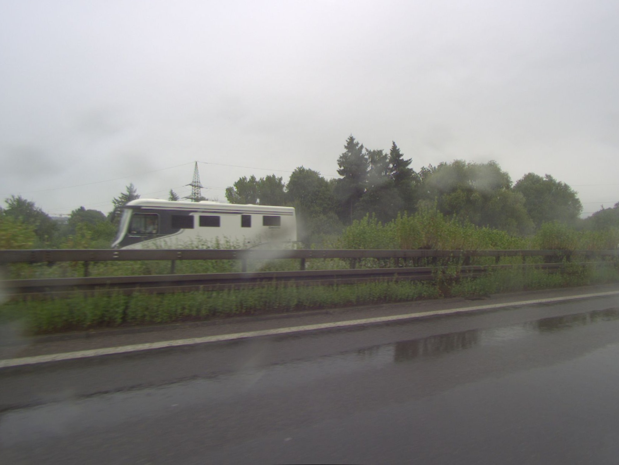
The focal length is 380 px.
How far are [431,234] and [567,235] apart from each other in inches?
229

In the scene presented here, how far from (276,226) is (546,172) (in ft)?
233

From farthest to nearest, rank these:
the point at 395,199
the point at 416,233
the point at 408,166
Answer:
the point at 408,166 > the point at 395,199 > the point at 416,233

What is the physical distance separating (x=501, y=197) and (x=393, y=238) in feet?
162

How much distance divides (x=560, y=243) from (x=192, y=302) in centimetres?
1285

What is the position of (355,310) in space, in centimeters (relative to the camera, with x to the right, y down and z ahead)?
(95, 156, 785)

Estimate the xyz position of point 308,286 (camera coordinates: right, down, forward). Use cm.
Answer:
(-2, 106, 772)

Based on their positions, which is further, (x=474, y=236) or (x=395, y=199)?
(x=395, y=199)

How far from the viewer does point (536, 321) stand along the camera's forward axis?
41.9 feet

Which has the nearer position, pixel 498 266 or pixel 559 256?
pixel 498 266

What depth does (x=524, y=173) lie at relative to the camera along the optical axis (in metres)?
74.0

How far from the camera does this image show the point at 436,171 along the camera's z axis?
64.1 metres

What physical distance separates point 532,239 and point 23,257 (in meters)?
14.1

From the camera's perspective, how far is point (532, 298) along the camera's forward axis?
9.14 m

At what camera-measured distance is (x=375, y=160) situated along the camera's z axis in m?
67.0

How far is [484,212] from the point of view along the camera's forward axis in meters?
59.2

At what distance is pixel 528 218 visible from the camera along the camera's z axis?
55828mm

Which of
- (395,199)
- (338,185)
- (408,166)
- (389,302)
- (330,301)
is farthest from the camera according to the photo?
(338,185)

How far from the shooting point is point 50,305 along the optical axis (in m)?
5.59

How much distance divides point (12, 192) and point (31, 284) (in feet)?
146

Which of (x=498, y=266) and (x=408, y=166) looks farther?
(x=408, y=166)

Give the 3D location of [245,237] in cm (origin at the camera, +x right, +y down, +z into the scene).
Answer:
(-335, 24, 2011)

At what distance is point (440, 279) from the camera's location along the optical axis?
964 cm
